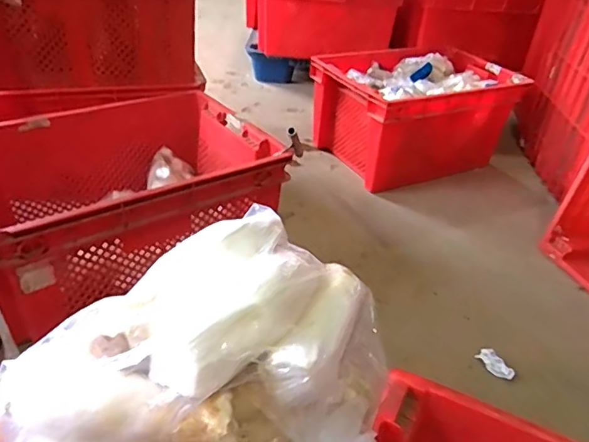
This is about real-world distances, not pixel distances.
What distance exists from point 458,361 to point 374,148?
2.116 ft

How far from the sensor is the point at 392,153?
1.434m

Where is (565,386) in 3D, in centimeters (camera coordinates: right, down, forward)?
(53.2, 32.4, 96.0)

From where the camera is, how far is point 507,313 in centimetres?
119.9

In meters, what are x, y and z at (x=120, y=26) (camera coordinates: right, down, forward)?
(-0.420, -0.469, 1.179)

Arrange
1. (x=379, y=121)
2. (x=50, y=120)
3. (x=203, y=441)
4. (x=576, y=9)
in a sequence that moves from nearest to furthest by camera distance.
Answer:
1. (x=203, y=441)
2. (x=50, y=120)
3. (x=379, y=121)
4. (x=576, y=9)

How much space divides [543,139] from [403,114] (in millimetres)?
571

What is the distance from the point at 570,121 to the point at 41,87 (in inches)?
58.80

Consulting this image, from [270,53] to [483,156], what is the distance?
3.171ft

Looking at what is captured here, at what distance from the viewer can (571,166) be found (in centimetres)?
147.5

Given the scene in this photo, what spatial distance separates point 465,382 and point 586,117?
961mm

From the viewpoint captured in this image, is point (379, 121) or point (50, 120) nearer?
point (50, 120)

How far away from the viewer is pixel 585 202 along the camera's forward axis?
1245 millimetres

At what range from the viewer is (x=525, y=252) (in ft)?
4.433

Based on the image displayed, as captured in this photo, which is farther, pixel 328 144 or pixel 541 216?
pixel 328 144

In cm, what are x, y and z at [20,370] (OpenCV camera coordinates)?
(-11.7, 6.4, 20.9)

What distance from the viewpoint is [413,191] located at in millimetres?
1544

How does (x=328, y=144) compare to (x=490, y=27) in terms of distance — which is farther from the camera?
(x=490, y=27)

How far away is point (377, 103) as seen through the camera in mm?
1345

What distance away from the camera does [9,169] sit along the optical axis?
1.026 m

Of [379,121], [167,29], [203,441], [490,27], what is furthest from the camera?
[490,27]

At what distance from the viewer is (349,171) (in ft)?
5.198

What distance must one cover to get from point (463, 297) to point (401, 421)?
0.706 m
